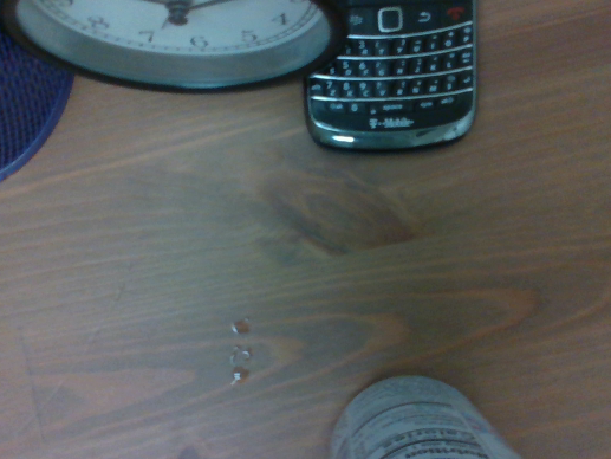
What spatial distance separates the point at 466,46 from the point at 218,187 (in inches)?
3.86

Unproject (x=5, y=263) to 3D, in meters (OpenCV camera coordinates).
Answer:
(-0.106, 0.012, 0.255)

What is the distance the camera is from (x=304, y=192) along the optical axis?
0.256 m

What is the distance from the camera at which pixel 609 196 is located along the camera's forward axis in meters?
0.256

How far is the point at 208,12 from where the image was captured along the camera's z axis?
0.217 metres

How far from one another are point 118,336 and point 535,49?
179 mm

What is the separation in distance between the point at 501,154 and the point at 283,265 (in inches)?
3.43

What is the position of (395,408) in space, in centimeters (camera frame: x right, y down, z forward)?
(2.8, 5.5, 21.9)

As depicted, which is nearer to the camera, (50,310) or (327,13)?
(327,13)

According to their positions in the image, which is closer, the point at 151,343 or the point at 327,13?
the point at 327,13

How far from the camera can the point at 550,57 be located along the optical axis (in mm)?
257

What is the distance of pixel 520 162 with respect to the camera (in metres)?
0.256

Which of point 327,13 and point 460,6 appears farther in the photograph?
point 460,6

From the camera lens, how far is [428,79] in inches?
9.64

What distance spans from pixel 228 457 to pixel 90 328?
6.7cm

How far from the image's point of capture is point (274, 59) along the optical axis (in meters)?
0.234

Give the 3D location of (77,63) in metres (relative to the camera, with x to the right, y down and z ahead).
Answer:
(-0.072, -0.052, 0.227)

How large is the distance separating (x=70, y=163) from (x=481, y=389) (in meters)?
0.167

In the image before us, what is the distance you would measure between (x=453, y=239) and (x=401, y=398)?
0.202 feet

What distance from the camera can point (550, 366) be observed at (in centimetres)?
25.5

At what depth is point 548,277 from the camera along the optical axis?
0.839ft
